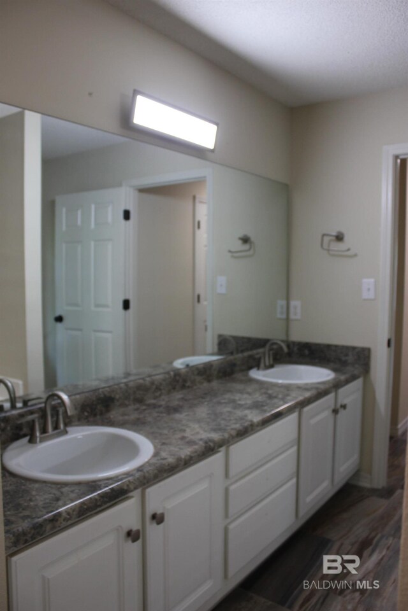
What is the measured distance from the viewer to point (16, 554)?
1.03m

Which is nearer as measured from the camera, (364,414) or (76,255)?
(76,255)

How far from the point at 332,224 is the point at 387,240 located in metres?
0.36

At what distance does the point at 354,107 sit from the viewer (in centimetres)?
279

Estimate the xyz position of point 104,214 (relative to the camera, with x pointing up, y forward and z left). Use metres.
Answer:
(0.36, 1.92, 0.40)

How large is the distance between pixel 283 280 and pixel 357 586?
1.72 m

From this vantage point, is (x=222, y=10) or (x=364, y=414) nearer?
(x=222, y=10)

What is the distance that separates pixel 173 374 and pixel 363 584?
119 centimetres

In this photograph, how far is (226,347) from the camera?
2617 mm

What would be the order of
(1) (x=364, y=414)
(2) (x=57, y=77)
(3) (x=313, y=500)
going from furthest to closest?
(1) (x=364, y=414), (3) (x=313, y=500), (2) (x=57, y=77)

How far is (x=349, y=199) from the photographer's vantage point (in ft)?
9.38

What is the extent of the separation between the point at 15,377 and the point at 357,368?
1.96m

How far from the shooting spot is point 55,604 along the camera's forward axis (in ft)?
3.66

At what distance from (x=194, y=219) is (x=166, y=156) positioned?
38cm

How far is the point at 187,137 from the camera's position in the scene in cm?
213

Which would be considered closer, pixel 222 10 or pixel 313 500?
pixel 222 10

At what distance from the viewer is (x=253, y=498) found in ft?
6.14

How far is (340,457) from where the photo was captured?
2625mm

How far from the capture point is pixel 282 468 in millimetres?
2062

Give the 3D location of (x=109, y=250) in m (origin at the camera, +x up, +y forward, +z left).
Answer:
(0.22, 1.93, 0.38)

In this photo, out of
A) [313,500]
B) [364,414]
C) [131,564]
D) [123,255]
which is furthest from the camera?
[364,414]

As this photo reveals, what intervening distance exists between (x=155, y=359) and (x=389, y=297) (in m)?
1.44

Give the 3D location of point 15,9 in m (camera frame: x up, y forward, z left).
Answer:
(0.89, 1.44, 0.56)
